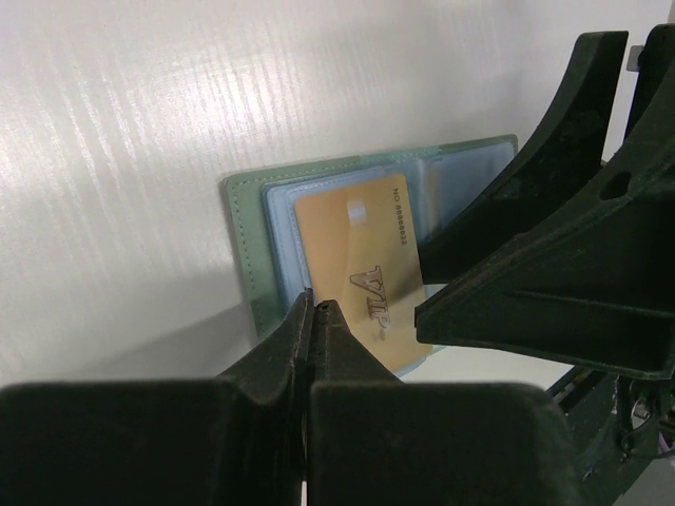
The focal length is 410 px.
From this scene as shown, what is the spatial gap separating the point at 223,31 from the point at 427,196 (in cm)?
10.7

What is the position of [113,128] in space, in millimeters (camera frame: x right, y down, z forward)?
(-72, -41, 130)

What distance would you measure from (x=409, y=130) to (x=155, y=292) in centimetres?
12.9

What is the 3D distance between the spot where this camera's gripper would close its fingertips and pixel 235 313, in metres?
0.034

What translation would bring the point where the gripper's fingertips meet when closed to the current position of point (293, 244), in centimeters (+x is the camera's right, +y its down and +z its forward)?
(-1.1, -2.4, 1.0)

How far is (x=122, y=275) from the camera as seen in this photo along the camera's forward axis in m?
0.136

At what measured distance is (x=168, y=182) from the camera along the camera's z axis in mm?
140

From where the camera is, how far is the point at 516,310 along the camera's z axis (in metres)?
0.143

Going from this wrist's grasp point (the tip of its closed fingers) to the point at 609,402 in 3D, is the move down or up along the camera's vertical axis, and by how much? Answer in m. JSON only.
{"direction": "down", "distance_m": 0.098}

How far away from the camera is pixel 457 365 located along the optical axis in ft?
0.747

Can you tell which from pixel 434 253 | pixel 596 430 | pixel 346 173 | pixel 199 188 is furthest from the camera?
pixel 596 430

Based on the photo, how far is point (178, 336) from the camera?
147 millimetres

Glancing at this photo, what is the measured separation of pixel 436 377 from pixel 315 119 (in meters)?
0.145

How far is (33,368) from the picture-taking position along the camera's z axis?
12.6 cm

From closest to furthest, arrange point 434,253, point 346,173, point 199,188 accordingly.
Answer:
1. point 199,188
2. point 346,173
3. point 434,253

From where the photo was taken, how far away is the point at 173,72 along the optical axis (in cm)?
13.7

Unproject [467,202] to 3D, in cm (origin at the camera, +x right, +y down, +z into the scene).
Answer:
(6.3, -2.7, 20.4)

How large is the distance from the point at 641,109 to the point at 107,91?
180 millimetres

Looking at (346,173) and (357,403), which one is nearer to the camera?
(357,403)

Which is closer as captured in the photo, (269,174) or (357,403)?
(357,403)

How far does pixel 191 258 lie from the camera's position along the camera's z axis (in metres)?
0.147

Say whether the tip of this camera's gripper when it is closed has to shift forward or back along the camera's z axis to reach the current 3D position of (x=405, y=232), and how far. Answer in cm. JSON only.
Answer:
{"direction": "forward", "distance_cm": 3.2}

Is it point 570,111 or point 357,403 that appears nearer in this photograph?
point 357,403

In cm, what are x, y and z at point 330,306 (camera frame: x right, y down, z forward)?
(-0.3, 1.5, 13.3)

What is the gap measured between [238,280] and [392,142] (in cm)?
9.2

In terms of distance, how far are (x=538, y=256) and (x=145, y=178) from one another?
13.1 centimetres

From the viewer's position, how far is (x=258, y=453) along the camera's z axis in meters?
0.050
